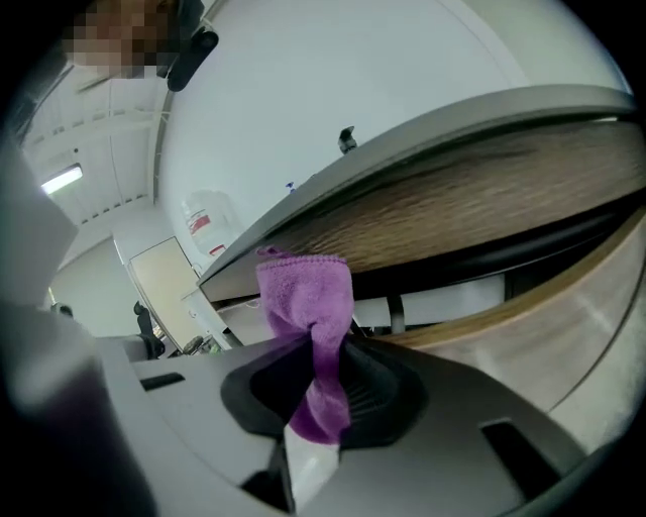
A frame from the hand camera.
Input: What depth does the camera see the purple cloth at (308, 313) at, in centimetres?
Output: The camera is 9.4 cm from the purple cloth at (308, 313).
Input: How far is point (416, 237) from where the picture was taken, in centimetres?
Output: About 8.0 cm.
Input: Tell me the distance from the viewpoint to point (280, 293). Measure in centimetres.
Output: That's 10.0 cm.
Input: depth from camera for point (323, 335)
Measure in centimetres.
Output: Somewhere near 8.8 cm.
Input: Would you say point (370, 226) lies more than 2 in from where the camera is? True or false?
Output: True
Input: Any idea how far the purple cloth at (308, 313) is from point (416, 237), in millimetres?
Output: Around 81 mm, point to point.
